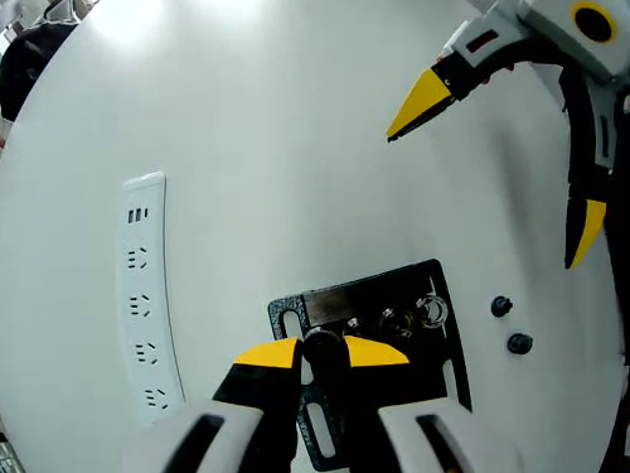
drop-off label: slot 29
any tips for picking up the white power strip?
Grip it gently across its narrow width and keep the fingertips away from the socket openings.

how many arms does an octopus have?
An octopus has eight arms.

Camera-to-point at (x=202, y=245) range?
21 centimetres

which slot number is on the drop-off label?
The label says slot 29.

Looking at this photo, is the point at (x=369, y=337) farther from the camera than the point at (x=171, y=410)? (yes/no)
no

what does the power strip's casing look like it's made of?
It looks like smooth white plastic.

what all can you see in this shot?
A white power strip, a black slotted plate with small parts on it, two small black pieces, and yellow-tipped grippers over a pale table.

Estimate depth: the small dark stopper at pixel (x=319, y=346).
12 centimetres

